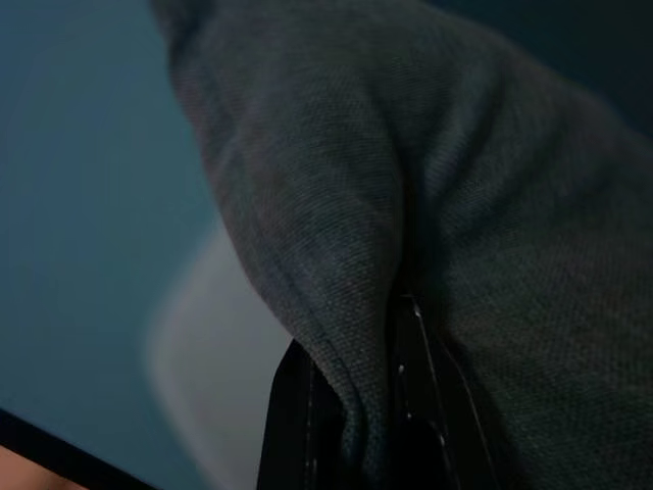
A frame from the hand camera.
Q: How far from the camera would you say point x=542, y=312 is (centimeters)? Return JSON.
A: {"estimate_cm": 8.9}
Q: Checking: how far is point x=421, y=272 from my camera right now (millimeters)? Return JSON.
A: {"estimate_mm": 103}
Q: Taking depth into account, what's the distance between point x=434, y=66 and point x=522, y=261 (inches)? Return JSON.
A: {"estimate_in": 2.2}
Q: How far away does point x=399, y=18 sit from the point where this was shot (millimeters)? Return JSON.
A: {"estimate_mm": 117}
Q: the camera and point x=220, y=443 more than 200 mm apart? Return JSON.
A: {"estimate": true}
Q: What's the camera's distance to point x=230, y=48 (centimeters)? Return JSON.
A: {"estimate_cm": 12.2}
